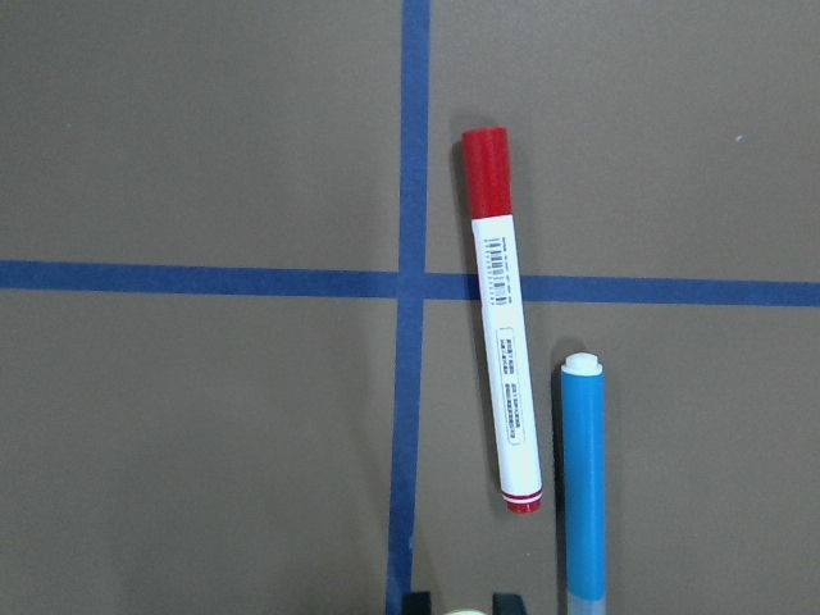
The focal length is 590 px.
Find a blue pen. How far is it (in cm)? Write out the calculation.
Pixel: (582, 487)
Edges: (563, 483), (603, 483)
Size in pixels = 603 − 563 = 40 px
Real size ≈ 1.5 cm
Depth = focal length × real size / size in pixels = 590 × 1.5 / 40 = 22.1 cm
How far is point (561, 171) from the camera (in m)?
0.221
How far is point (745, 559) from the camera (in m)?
0.252
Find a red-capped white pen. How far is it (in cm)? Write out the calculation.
Pixel: (502, 322)
Edges: (483, 128), (521, 511)
Size in pixels = √((521 − 483)² + (511 − 128)²) = 385 px
Real size ≈ 14.2 cm
Depth = focal length × real size / size in pixels = 590 × 14.2 / 385 = 21.8 cm
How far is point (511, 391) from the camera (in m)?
0.216
